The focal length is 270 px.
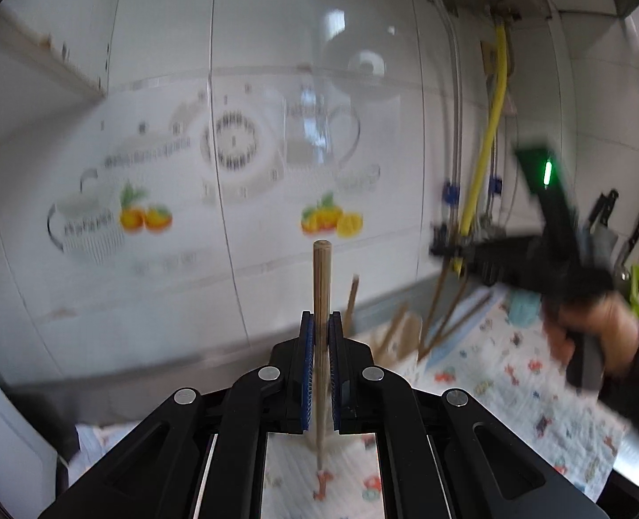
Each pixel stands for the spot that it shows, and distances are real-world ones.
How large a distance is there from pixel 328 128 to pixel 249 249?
0.19m

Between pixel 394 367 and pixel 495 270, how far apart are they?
0.17 metres

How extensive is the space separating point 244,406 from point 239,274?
0.29 m

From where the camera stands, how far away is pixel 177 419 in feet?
0.17

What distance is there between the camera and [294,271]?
0.38 metres

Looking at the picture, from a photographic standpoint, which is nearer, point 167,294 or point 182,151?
point 182,151

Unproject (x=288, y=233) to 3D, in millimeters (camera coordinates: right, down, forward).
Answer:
(-40, -34, 355)

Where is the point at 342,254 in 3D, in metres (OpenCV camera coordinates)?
(0.035, -0.007, 0.408)

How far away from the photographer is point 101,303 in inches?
10.36

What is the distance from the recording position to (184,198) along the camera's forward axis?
0.28 m

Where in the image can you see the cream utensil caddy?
[404,336]

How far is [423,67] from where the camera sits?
0.35m

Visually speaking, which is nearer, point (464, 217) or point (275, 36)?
point (275, 36)

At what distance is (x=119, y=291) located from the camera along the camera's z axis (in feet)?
0.89

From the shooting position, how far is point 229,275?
33.7 centimetres

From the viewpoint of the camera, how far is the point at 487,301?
1.950ft

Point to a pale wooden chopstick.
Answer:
(321,301)

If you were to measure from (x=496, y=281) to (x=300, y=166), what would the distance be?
10.21 inches

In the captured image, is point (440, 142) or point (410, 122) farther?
point (440, 142)
